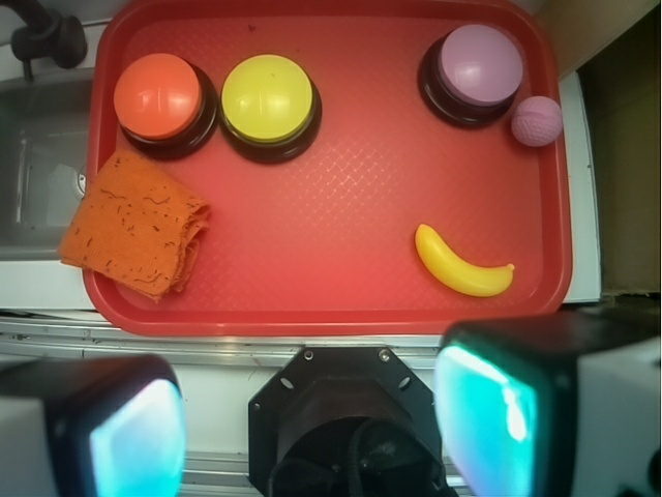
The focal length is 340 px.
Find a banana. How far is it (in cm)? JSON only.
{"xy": [462, 266], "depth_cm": 29.9}
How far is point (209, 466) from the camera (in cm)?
29.7
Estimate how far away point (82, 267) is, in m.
0.276
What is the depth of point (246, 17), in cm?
32.1
